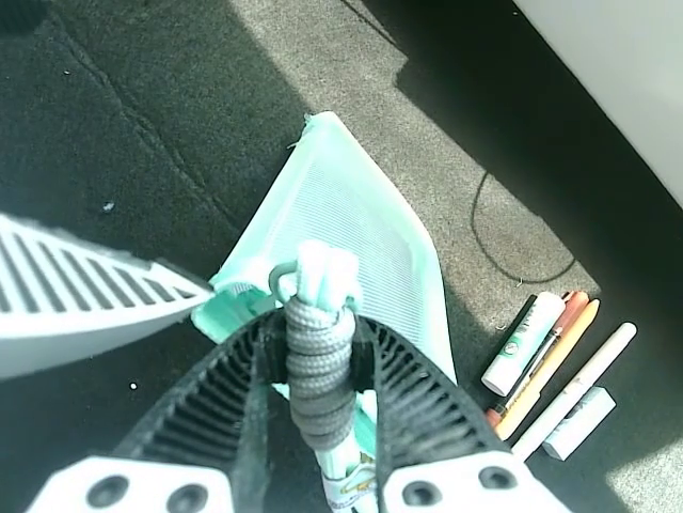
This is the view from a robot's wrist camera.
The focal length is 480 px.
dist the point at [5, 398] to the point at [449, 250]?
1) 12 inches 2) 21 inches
1) 12 inches
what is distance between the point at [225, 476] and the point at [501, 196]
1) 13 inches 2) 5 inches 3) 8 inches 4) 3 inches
1) 13 inches
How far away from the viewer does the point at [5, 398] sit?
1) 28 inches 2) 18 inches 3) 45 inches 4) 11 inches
4) 11 inches
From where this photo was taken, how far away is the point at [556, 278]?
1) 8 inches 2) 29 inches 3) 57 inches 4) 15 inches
4) 15 inches
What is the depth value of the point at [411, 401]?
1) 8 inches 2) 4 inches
2) 4 inches
